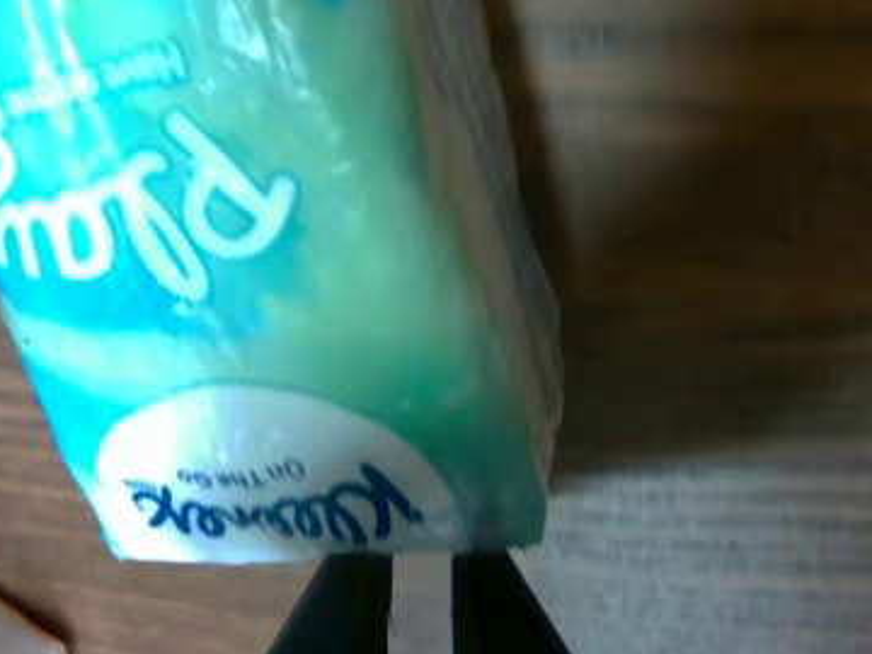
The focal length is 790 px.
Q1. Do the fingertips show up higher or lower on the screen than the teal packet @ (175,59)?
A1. lower

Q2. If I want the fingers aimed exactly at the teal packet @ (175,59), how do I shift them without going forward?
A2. 0.019m to the left, then 0.062m up

